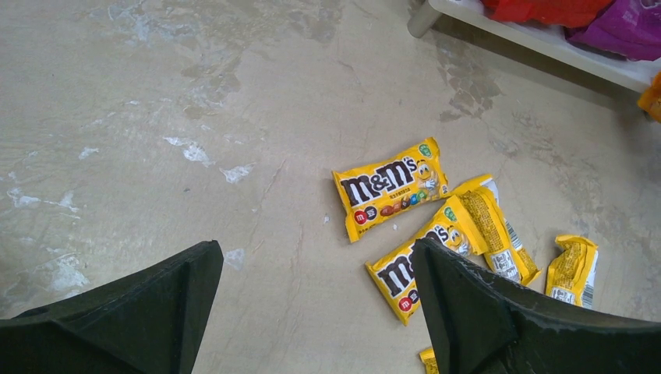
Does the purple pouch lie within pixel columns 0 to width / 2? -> no
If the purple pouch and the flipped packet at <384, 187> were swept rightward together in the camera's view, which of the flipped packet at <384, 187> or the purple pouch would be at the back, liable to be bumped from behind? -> the flipped packet
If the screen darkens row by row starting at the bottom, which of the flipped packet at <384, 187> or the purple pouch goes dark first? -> the flipped packet
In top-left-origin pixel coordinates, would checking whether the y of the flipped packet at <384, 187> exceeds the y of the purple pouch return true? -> yes
